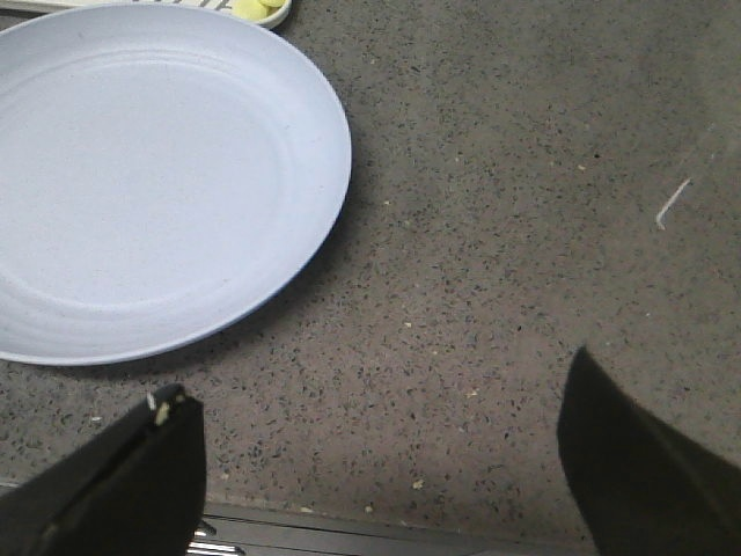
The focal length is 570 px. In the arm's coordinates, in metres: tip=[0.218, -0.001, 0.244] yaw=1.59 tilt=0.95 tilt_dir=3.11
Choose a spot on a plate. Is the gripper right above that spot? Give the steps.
Plate: at (176, 141)
Where the gripper would land: (360, 531)
Offset right in the picture ~ -0.103 m
Offset up in the picture ~ 0.199 m
Picture right, in the arm's axes = (cos(yaw), sin(yaw)) = (cos(1.59), sin(1.59)) = (-0.019, 1.000)
Picture up, in the arm's axes = (-sin(yaw), cos(yaw)) = (-1.000, -0.019)
Move = offset right * picture right + offset up * picture up = -0.103 * (-0.019, 1.000) + 0.199 * (-1.000, -0.019) = (-0.197, -0.107) m
Goal = tip + move = (0.218, -0.001) + (-0.197, -0.107) = (0.021, -0.108) m
Length of the move = sqrt((-0.197)**2 + (-0.107)**2) = 0.224 m
Lined up (within 0.02 m)? 0.224 >= 0.02, so no
